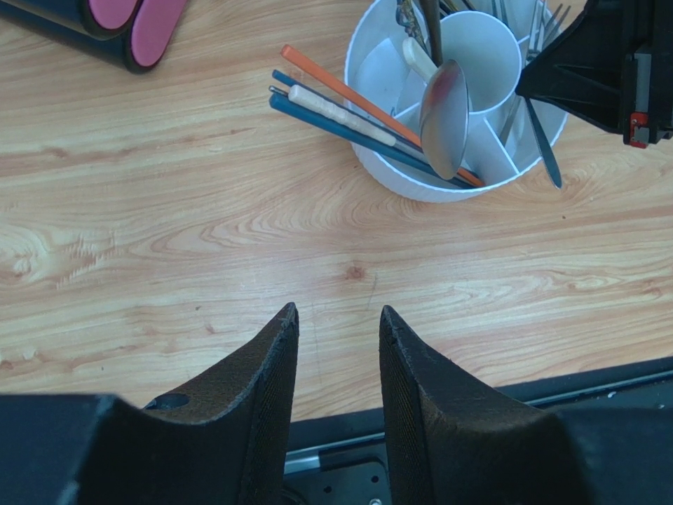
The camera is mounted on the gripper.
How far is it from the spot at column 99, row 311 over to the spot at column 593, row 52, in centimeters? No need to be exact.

40 cm or so.

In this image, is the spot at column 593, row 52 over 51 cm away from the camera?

no

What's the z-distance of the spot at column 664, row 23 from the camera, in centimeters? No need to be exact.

Estimated at 18 cm.

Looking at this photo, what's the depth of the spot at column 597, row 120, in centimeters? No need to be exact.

I'd estimate 25 cm.

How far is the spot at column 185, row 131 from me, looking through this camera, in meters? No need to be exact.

It's 0.39 m away.

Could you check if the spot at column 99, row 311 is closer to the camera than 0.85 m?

yes

